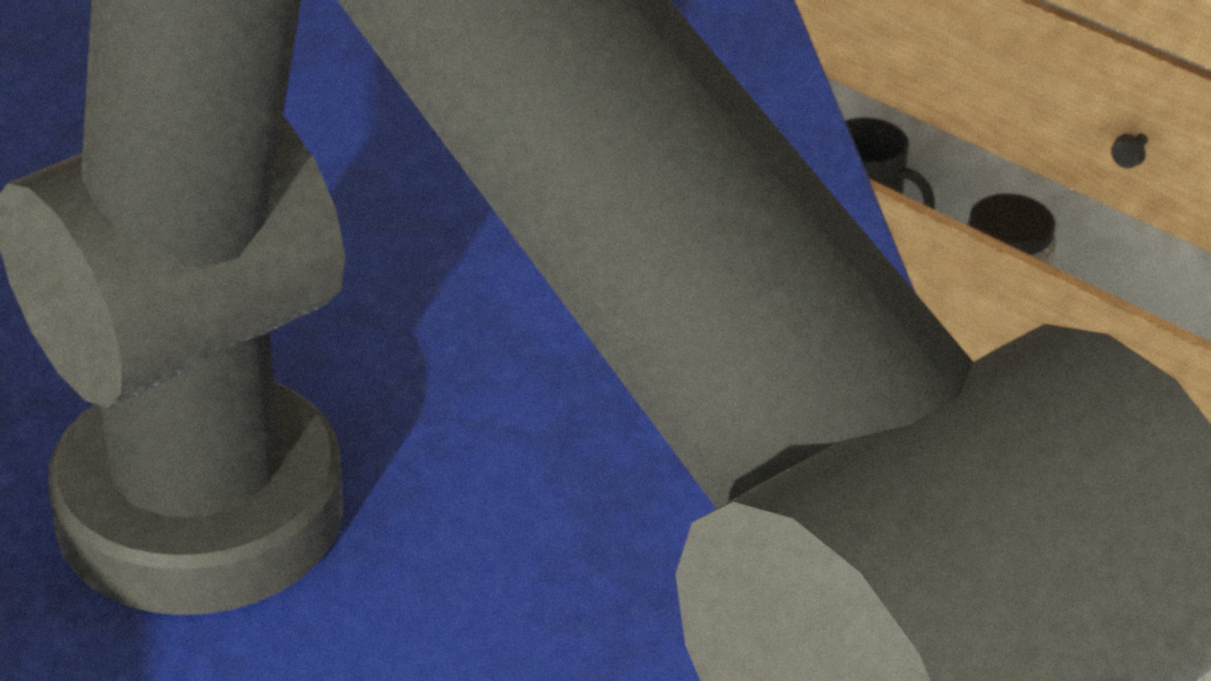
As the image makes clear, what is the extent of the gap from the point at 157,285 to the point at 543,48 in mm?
341

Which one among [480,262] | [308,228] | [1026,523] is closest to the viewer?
[1026,523]

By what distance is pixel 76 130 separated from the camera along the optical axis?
1308 mm

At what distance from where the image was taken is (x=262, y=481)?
3.463ft

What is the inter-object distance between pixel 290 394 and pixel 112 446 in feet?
0.31

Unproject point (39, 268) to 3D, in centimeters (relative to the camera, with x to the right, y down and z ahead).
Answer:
(-21.9, -2.8, 97.5)

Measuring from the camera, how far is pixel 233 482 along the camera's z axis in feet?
3.41

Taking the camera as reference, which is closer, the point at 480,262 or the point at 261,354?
the point at 261,354

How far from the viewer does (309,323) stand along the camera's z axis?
1195 millimetres

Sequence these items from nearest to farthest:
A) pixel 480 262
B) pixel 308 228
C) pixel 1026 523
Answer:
1. pixel 1026 523
2. pixel 308 228
3. pixel 480 262

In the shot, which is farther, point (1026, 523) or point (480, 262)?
point (480, 262)

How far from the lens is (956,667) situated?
0.54 meters

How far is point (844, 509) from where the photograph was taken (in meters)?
0.55

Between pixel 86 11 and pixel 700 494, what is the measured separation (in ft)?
1.64

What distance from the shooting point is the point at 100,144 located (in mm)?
914

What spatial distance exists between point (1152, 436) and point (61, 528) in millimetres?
594

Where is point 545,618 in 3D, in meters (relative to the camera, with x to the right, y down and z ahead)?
(-0.025, 0.116, 1.053)

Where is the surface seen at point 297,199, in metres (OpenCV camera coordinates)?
(-0.119, -0.055, 0.976)

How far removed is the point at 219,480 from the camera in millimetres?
1035

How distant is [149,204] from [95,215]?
0.03 metres

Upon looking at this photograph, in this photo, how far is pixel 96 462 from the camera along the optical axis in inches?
42.03

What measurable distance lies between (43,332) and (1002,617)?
0.56m

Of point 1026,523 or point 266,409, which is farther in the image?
point 266,409
